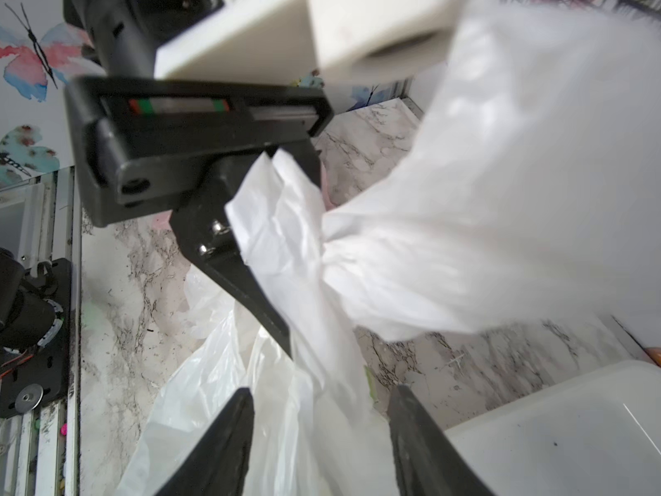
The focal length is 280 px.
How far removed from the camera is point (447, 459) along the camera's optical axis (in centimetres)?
6.5

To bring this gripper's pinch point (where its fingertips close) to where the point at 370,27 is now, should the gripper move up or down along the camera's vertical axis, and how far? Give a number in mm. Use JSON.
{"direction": "up", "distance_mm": 83}

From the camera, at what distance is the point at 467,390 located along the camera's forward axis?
370mm

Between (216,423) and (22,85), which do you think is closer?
(216,423)

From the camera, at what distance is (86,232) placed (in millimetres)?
450

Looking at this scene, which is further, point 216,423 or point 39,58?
point 39,58

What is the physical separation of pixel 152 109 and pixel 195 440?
34.3cm

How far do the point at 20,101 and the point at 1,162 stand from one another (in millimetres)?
122

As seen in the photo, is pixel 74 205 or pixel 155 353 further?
pixel 74 205

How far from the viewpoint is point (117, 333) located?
377mm

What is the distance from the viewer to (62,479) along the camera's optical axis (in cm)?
30.2

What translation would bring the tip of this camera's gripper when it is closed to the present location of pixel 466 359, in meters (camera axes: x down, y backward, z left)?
(0.090, -0.293, -0.188)

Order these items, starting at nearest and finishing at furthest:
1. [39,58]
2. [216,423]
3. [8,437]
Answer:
[216,423], [8,437], [39,58]

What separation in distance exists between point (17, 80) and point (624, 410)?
0.951 meters

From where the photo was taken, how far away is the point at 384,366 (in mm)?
377

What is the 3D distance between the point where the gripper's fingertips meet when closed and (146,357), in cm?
37.6

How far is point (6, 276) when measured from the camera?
11.60 inches

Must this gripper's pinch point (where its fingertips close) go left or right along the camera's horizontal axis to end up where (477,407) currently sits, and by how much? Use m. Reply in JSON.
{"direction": "right", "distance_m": 0.188}

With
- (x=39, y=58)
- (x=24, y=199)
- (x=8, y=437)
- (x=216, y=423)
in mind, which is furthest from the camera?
(x=24, y=199)

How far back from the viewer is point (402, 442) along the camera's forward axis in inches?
3.26

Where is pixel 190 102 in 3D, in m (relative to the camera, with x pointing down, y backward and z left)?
(-0.040, -0.079, 0.041)

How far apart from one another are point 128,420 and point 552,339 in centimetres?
57.3

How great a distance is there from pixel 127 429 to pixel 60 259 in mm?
271

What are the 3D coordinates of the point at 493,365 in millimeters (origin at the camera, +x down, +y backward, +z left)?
(147, -388, -217)

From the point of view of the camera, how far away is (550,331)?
1.367ft

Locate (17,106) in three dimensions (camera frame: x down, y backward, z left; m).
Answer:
(-0.212, -0.413, 0.503)

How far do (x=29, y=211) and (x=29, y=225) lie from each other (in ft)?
0.109
